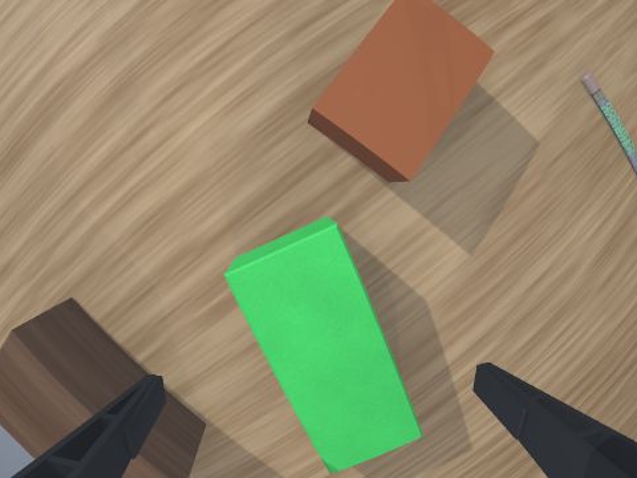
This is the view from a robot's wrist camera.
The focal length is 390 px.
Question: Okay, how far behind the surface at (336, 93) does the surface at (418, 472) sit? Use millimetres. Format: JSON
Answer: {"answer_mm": 55}

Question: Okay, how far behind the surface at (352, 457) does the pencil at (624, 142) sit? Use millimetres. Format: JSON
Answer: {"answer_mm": 23}

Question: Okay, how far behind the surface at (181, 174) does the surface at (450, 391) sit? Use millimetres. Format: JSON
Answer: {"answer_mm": 22}

